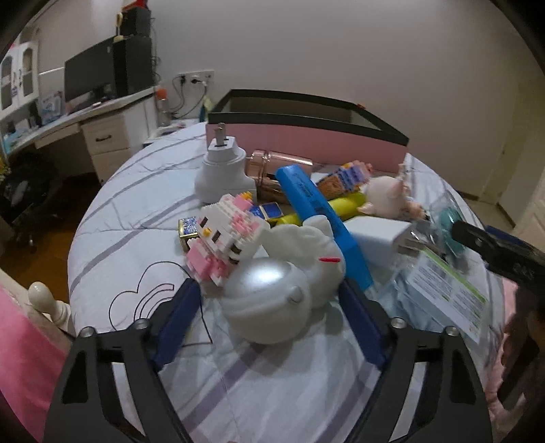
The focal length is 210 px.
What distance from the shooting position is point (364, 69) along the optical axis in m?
1.029

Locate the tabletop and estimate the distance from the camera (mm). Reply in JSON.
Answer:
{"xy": [136, 191], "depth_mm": 183}

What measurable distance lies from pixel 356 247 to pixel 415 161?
327mm

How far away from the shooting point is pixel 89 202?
3.949 ft

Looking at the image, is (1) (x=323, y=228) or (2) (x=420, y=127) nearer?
(1) (x=323, y=228)

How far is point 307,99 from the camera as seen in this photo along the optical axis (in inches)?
15.46

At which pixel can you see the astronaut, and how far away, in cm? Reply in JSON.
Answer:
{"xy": [283, 290], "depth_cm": 8.1}

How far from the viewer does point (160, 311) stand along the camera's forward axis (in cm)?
7.5

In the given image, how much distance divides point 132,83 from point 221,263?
1238 mm

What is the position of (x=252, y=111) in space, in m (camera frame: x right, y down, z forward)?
(-0.031, -0.239, 0.398)

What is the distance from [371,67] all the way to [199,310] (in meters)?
1.641

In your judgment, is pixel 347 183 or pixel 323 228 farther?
pixel 347 183

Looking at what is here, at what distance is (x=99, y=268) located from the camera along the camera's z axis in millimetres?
115

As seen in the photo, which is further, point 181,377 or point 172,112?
point 172,112

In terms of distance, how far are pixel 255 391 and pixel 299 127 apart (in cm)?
24.9

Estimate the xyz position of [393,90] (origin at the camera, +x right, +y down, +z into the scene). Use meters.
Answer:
(0.946, -1.000, 1.117)

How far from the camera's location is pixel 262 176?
0.170 metres

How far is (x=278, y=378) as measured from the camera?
0.083 metres

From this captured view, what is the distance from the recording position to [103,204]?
166 millimetres
